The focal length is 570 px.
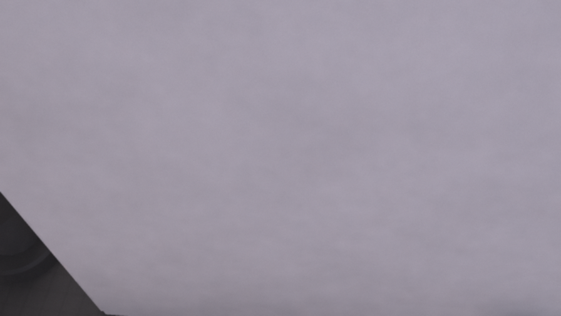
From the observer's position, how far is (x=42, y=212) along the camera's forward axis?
47.3 centimetres

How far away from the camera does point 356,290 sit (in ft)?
1.85

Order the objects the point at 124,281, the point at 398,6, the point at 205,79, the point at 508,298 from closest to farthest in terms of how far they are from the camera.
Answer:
the point at 398,6, the point at 205,79, the point at 508,298, the point at 124,281

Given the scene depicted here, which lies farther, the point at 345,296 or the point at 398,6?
the point at 345,296

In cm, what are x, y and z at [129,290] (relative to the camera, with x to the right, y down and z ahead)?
(-16.3, 14.2, 61.7)

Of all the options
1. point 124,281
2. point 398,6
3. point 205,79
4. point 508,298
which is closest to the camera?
point 398,6

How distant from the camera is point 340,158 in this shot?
37.1 cm

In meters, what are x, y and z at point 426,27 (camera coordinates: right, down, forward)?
(0.069, -0.062, 0.271)

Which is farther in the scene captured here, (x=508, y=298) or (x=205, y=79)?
(x=508, y=298)

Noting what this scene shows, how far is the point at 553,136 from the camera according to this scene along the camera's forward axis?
334 mm

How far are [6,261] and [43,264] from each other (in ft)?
0.14

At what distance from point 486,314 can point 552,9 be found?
415 millimetres

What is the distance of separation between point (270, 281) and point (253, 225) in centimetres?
12.2

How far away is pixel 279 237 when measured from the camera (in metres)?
0.48

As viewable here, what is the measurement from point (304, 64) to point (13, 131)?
8.05 inches

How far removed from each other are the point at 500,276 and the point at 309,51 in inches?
12.78

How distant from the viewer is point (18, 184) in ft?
1.43

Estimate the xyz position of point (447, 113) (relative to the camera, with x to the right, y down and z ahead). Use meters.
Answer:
(0.095, -0.025, 0.324)

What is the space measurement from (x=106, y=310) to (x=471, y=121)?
1.690ft

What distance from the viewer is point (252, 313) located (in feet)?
2.12

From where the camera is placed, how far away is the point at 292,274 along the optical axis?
1.782 feet

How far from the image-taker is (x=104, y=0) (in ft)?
0.90
